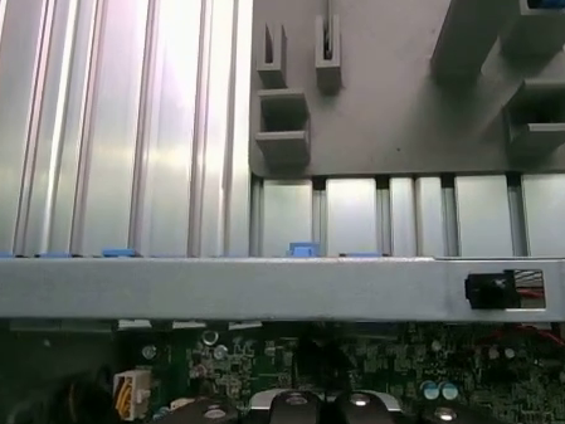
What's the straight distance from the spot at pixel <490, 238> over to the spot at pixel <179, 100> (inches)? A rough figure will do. Best guess: 9 in.
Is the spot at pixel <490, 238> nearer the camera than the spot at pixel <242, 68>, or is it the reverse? The spot at pixel <490, 238> sits closer.
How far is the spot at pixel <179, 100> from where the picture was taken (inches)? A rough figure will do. Somewhere near 13 in.
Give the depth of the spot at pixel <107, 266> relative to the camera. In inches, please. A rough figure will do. 5 in.
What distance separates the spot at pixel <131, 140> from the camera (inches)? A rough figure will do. It's about 13 in away.
